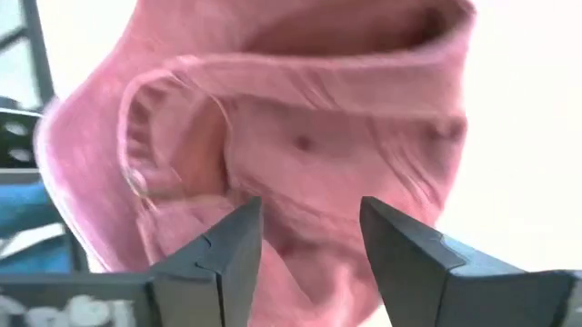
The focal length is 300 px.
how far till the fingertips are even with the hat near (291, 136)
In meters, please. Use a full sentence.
In the pointing direction, the distance still to close between the jaws and the hat near (291, 136) is 0.042 meters.
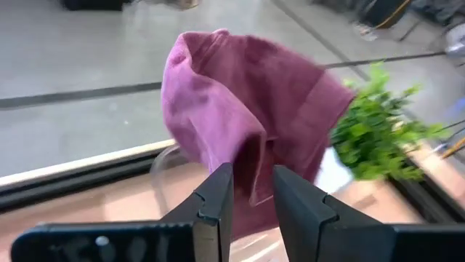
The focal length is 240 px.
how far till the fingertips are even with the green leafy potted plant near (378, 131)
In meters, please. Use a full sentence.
In the pointing direction, the distance still to close between the jaws and the green leafy potted plant near (378, 131) is 0.141 meters.
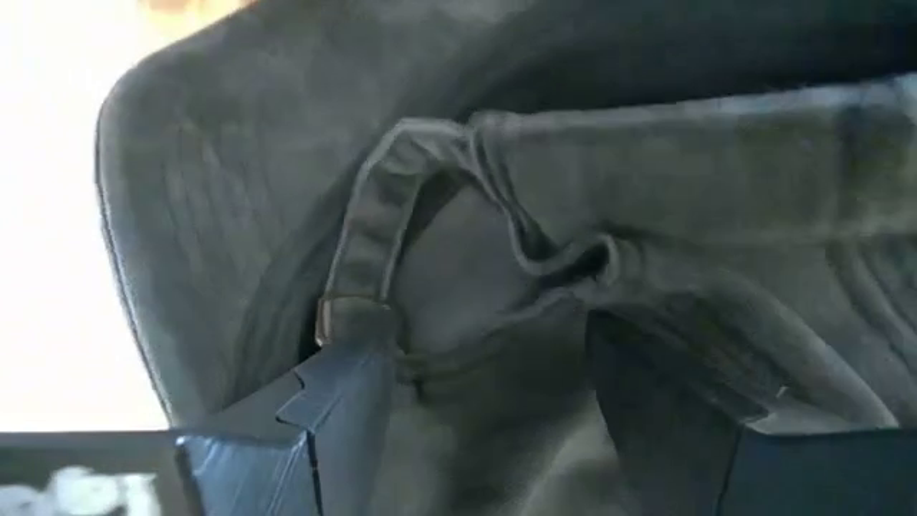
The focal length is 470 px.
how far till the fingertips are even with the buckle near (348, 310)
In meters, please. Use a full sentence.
In the pointing direction, the distance still to close between the jaws and the buckle near (348, 310) is 0.010 meters.
